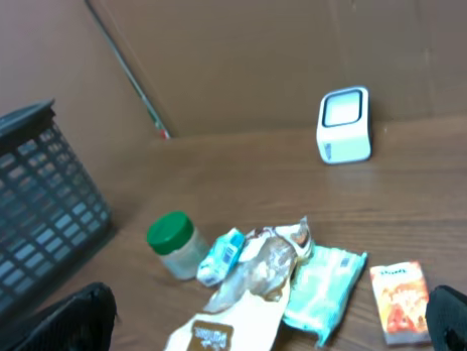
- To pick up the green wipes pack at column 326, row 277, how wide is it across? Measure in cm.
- About 6.7 centimeters, judging by the image.
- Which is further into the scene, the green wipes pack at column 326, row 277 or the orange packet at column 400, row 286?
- The green wipes pack, I'd say.
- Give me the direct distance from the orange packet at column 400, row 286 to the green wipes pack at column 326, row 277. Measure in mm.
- Estimated: 81 millimeters.
